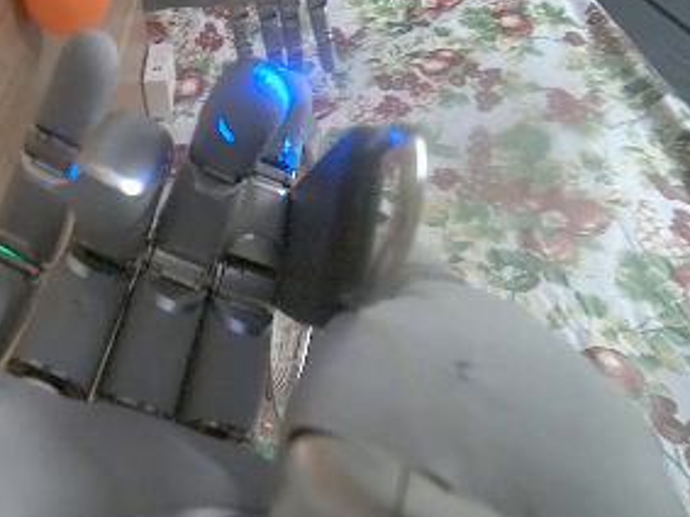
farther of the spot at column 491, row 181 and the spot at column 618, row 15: The spot at column 618, row 15
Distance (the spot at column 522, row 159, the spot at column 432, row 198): 14.9 centimetres
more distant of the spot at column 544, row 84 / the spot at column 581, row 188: The spot at column 544, row 84
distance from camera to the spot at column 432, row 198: 80.3 centimetres
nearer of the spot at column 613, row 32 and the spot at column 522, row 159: The spot at column 522, row 159
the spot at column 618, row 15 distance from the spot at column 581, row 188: 153.8 centimetres
